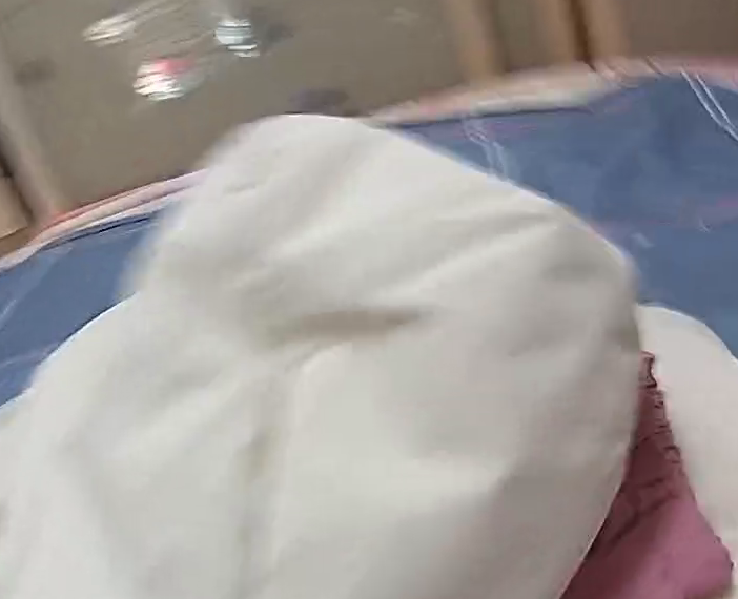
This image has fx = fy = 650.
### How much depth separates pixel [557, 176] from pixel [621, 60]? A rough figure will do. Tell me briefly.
Pixel [621, 60] sits deeper in the scene than pixel [557, 176], by 33 centimetres.

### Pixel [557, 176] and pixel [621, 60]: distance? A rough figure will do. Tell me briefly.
Between pixel [557, 176] and pixel [621, 60], the distance is 48 centimetres.

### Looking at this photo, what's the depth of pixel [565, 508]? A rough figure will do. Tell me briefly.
Pixel [565, 508] has a depth from the camera of 17 centimetres.

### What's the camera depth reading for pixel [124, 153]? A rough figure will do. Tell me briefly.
The camera sees pixel [124, 153] at a depth of 102 centimetres.

